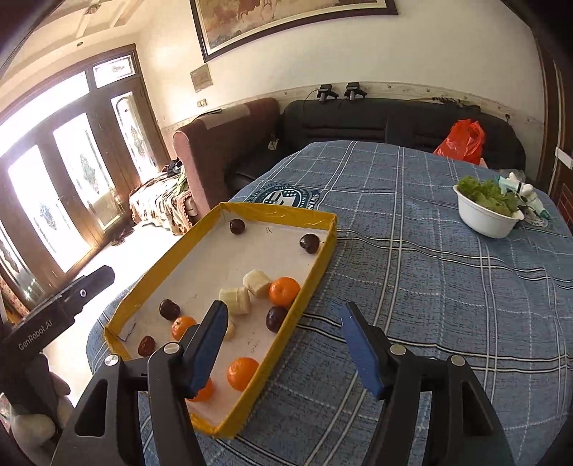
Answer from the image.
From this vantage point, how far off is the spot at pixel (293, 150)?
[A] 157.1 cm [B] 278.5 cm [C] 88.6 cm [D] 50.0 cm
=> A
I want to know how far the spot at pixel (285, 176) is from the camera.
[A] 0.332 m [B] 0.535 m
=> B
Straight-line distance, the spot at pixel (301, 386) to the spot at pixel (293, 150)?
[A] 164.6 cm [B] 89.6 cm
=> A
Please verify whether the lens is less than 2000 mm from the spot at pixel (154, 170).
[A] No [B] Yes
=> A
